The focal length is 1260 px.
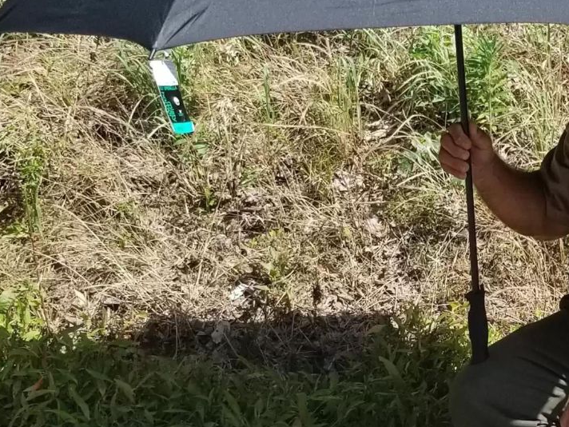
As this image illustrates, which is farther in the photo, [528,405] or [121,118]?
[121,118]

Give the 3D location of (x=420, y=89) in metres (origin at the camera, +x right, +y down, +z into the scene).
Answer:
(0.65, -0.59, 6.01)

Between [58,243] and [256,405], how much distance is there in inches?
65.5

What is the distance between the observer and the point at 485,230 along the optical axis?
213 inches

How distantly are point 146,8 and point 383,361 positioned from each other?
201 centimetres

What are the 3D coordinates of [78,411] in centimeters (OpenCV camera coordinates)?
(-76, 73, 474)

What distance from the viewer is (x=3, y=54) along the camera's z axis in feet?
21.8

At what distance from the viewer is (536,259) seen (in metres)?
5.25

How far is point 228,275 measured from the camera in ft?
18.5

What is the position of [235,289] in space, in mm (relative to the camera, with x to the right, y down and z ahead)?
(-214, 333, 5596)

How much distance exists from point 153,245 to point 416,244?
121 cm

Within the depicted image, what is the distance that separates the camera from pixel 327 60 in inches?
248

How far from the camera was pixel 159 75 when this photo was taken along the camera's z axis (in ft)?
11.4

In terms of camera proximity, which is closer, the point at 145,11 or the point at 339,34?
the point at 145,11

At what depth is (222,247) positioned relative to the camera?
578 cm

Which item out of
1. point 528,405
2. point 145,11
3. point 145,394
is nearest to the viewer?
point 145,11

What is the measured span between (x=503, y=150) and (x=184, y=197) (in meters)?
1.50

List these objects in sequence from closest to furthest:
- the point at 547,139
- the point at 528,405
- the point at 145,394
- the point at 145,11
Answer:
the point at 145,11 < the point at 528,405 < the point at 145,394 < the point at 547,139

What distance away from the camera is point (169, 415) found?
4735 mm

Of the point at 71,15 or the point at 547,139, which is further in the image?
the point at 547,139

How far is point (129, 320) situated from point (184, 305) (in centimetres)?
24

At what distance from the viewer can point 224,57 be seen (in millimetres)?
6455

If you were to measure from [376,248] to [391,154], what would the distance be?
521 millimetres
